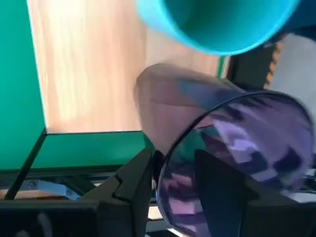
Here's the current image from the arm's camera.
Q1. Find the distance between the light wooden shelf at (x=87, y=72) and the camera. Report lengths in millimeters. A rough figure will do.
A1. 222 millimetres

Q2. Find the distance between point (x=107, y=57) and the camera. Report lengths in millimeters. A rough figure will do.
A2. 220 millimetres

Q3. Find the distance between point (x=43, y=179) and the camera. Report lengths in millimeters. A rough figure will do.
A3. 285 millimetres

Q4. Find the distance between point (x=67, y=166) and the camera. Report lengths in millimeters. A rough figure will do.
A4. 300 millimetres

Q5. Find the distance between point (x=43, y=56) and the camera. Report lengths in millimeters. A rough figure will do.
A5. 205 millimetres

